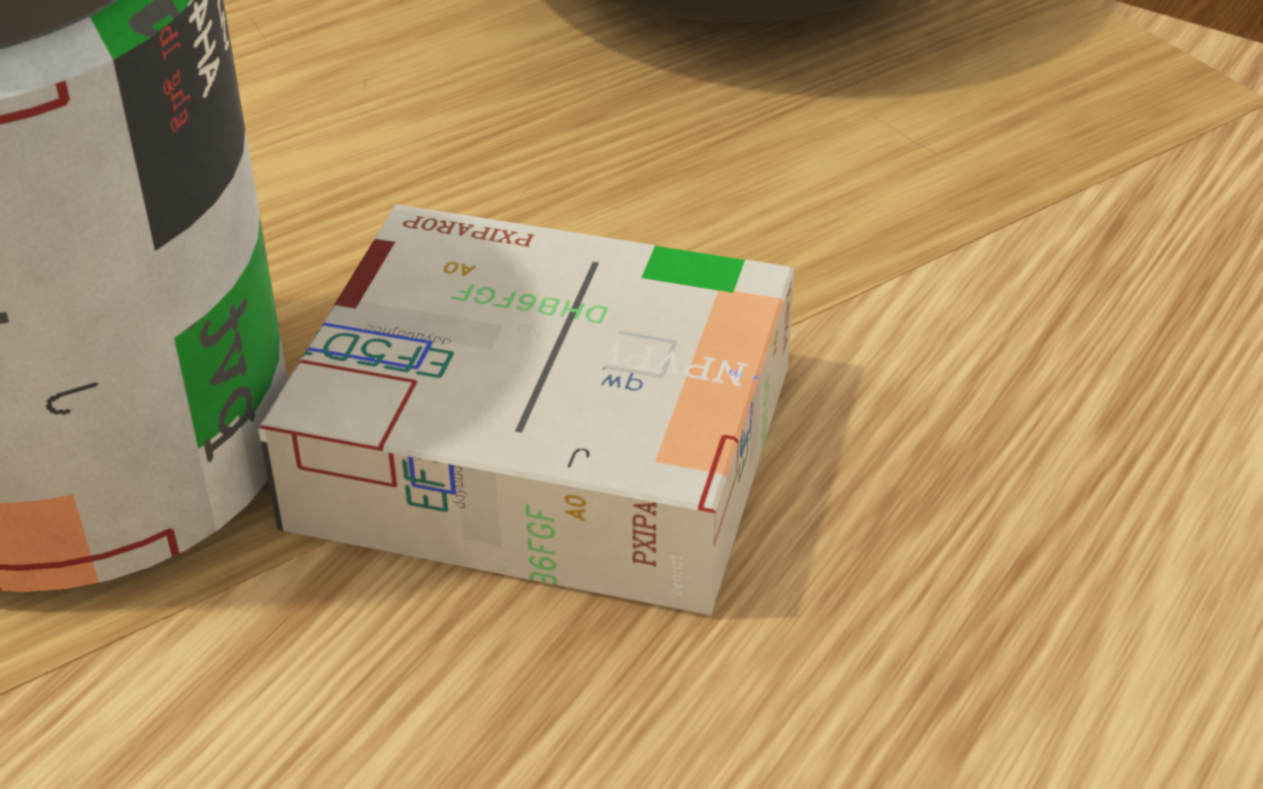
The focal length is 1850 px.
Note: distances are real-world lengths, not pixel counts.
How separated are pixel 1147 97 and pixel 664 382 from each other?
0.646 feet

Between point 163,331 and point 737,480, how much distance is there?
0.110 m

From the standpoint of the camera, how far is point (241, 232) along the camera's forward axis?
0.339m

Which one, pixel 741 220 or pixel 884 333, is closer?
pixel 884 333

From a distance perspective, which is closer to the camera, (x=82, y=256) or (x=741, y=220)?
(x=82, y=256)

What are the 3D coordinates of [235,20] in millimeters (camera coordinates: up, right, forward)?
(105, -111, 517)

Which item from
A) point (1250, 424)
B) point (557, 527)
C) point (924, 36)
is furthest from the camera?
point (924, 36)

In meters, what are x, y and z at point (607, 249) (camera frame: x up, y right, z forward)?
(0.031, -0.005, 0.391)

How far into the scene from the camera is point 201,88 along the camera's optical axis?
0.313 meters

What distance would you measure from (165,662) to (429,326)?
83mm

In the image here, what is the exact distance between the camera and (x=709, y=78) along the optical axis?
49.4 centimetres

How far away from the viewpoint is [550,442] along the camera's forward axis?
1.136 feet

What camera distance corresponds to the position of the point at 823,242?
1.445 feet

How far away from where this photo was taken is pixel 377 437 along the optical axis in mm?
347

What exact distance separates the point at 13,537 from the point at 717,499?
0.129 meters

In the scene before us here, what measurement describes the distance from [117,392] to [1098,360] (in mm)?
210

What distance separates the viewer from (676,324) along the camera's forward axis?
1.220 feet

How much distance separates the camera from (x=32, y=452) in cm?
32.7

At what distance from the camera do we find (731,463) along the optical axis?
343 mm

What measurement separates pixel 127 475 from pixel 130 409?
0.015 meters

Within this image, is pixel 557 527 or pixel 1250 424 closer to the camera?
pixel 557 527

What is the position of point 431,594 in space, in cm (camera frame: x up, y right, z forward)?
(-3.9, -3.9, 35.8)

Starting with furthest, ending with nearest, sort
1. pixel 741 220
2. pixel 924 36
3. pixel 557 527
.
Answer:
1. pixel 924 36
2. pixel 741 220
3. pixel 557 527
